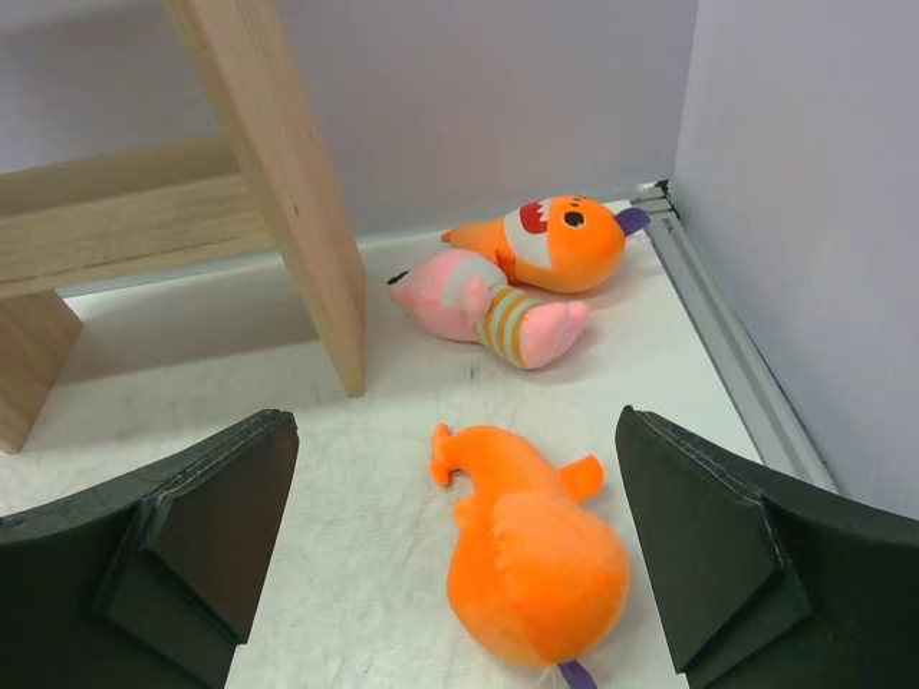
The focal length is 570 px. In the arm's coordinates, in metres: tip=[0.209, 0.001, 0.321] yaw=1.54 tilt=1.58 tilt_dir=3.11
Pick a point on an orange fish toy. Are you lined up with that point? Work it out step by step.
Orange fish toy: pixel (537, 580)
Going straight down, the gripper lands at: (526, 648)
Gap right in the image ≈ 0.012 m
Gap up in the image ≈ 0.033 m
Image right, in the arm's axes = (cos(yaw), sin(yaw)) = (cos(1.54), sin(1.54)) = (0.031, 1.000)
Image up, in the arm's axes = (-sin(yaw), cos(yaw)) = (-1.000, 0.031)
Move = gap right × image right + gap up × image up = 0.012 × (0.031, 1.000) + 0.033 × (-1.000, 0.031) = (-0.033, 0.013) m
Goal = tip + move = (0.209, 0.001) + (-0.033, 0.013) = (0.176, 0.014) m
Length of the move = √((-0.033)² + 0.013²) = 0.035 m
Lined up (within 0.02 m)? 0.035 ≥ 0.02, so no
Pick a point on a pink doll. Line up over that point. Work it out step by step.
Pink doll: pixel (457, 294)
Going straight down, the gripper lands at: (526, 648)
Gap right in the image ≈ -0.042 m
Gap up in the image ≈ 0.315 m
Image right, in the arm's axes = (cos(yaw), sin(yaw)) = (cos(1.54), sin(1.54)) = (0.031, 1.000)
Image up, in the arm's axes = (-sin(yaw), cos(yaw)) = (-1.000, 0.031)
Move = gap right × image right + gap up × image up = -0.042 × (0.031, 1.000) + 0.315 × (-1.000, 0.031) = (-0.316, -0.032) m
Goal = tip + move = (0.209, 0.001) + (-0.316, -0.032) = (-0.107, -0.031) m
Length of the move = √((-0.316)² + (-0.032)²) = 0.318 m
Lined up to begin with (within 0.02 m)? 0.318 ≥ 0.02, so no
